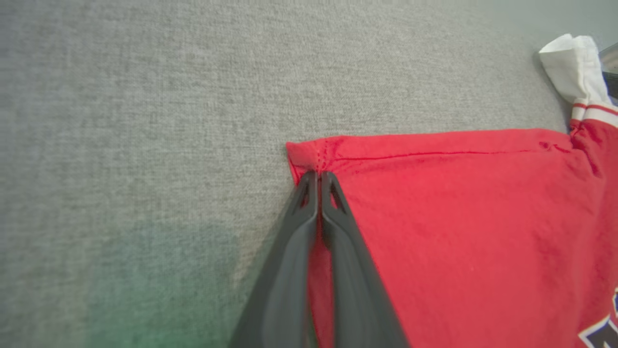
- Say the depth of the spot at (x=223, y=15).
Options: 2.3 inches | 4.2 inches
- 4.2 inches
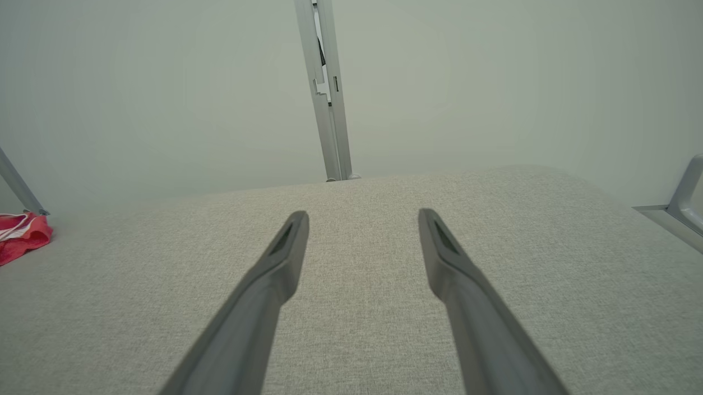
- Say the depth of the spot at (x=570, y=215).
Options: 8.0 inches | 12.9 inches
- 12.9 inches
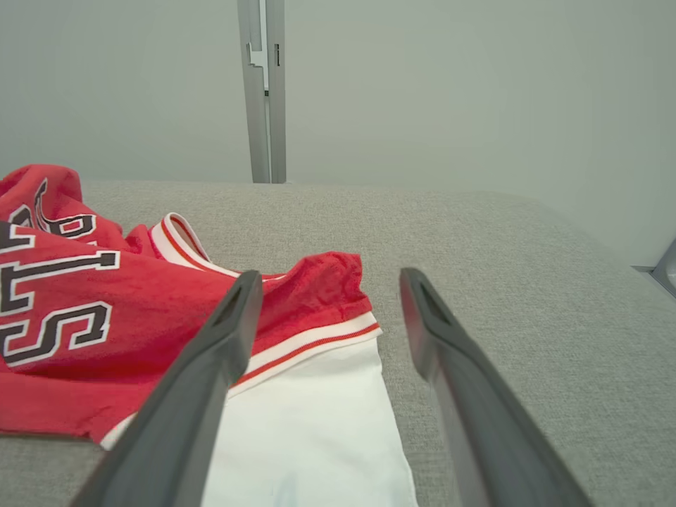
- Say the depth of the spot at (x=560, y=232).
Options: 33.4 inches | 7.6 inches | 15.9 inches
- 15.9 inches
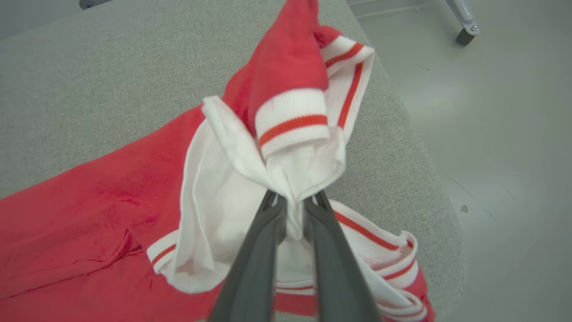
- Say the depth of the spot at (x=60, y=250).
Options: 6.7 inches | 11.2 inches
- 6.7 inches
